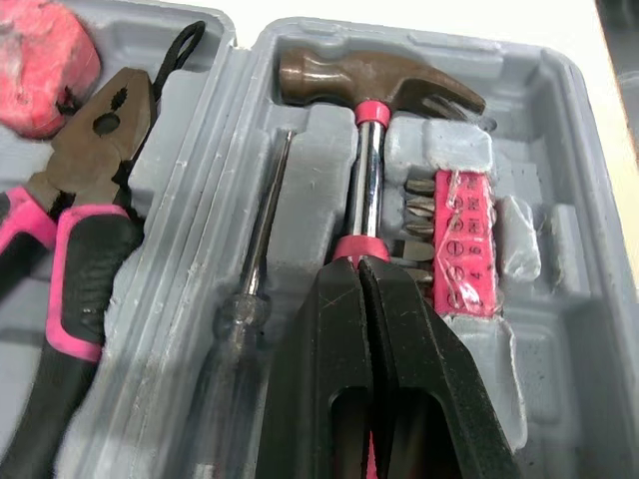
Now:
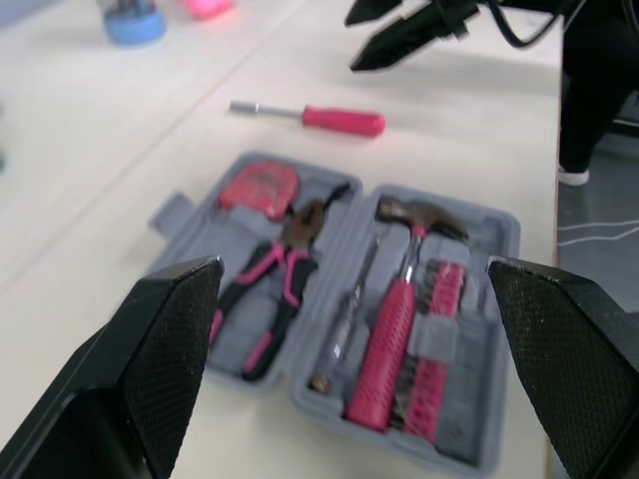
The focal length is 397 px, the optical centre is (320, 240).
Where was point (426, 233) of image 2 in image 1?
[390, 113]
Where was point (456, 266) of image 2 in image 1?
[474, 179]
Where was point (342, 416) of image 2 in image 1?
out of view
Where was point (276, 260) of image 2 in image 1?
[26, 239]
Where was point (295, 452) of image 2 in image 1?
out of view
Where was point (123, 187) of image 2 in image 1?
out of view
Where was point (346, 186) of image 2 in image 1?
[198, 32]
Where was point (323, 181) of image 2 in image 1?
[148, 27]
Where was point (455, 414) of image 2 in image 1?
out of view
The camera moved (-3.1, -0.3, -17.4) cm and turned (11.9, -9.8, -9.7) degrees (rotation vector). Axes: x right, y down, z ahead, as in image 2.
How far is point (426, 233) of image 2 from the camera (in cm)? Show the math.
Same point in image 1: (390, 113)
Lens distortion: small
Corrected for the turn = (390, 113) rotated by (-11.9, 9.8, 9.7) degrees = (472, 215)
Disparity in x = 472 - 426 = 46 px
Pixels from centre = 472 - 320 = 152 px
Depth = (focal length * move right - pixels from centre * move ahead) / disparity = (397 * (-3.1) - 152 * (-17.4)) / 46 = (-1230.7 - (-2644.8)) / 46 = 1414.1 / 46 = 30.7 cm
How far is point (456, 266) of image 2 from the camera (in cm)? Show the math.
Same point in image 1: (474, 179)
Lens distortion: small
Corrected for the turn = (474, 179) rotated by (-11.9, 9.8, 9.7) degrees = (560, 295)
Disparity in x = 560 - 456 = 104 px
Pixels from centre = 560 - 320 = 240 px
Depth = (focal length * move right - pixels from centre * move ahead) / disparity = (397 * (-3.1) - 240 * (-17.4)) / 104 = (-1230.7 - (-4176)) / 104 = 2945.3 / 104 = 28.3 cm
